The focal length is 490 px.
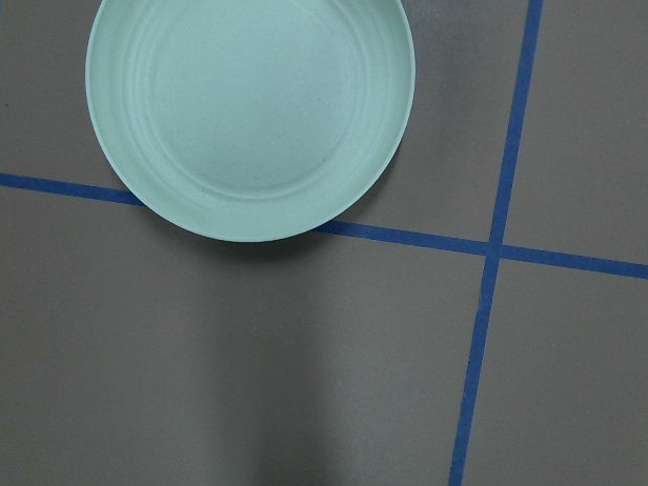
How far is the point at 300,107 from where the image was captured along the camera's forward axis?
1.169ft

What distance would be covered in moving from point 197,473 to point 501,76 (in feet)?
1.250

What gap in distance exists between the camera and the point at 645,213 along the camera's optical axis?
1.162 ft

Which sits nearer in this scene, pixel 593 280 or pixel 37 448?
pixel 593 280

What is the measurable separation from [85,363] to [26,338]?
0.170ft

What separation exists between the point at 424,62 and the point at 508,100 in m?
0.067

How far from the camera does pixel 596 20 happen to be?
0.349 metres

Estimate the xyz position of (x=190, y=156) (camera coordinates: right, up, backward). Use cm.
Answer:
(-9.9, 6.4, -35.9)

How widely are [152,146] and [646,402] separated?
413 mm

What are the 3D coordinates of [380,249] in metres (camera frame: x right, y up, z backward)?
(0.042, -0.005, -0.365)

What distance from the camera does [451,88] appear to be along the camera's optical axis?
0.356m

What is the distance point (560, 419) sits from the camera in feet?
1.200

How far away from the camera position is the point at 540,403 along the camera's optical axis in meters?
0.366

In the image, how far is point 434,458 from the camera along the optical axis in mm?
372

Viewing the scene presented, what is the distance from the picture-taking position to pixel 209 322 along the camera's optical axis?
37.4cm

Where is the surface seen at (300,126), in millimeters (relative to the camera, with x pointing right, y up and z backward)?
(-17, 86, -357)

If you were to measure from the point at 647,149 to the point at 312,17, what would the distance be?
0.854 ft

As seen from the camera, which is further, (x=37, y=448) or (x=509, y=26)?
(x=37, y=448)

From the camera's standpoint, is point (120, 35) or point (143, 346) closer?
point (120, 35)

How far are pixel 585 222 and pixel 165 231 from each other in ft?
1.028

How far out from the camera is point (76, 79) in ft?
1.208
